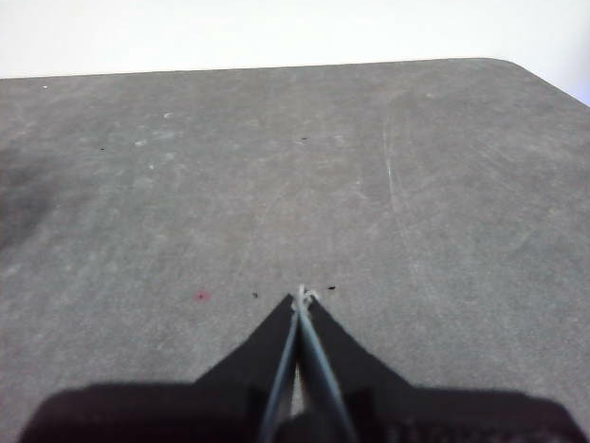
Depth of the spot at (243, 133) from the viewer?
Around 510 millimeters.

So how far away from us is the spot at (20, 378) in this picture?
The depth is 245 millimeters.

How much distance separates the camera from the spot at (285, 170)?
The camera is 433 millimeters from the spot at (285, 170).

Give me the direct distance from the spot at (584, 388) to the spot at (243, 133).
About 407 millimeters.

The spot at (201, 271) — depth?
Around 312 millimeters.

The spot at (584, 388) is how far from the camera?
That's 228 millimeters.

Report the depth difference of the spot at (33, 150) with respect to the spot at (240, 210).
107 millimeters more distance.

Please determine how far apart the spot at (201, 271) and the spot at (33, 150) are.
I'd say 303 millimeters.

